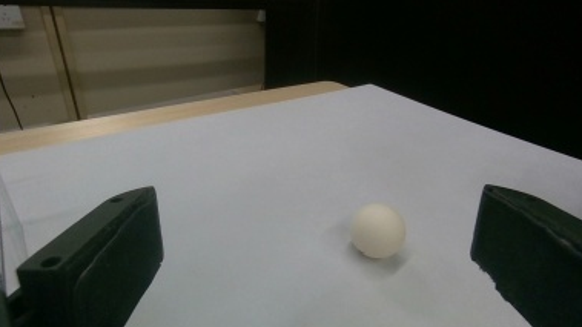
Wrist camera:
need width of the ball
Give it in inches. approximately 1.5 inches
Guess how far the ball is from the lens. Give it in inches. approximately 9.0 inches
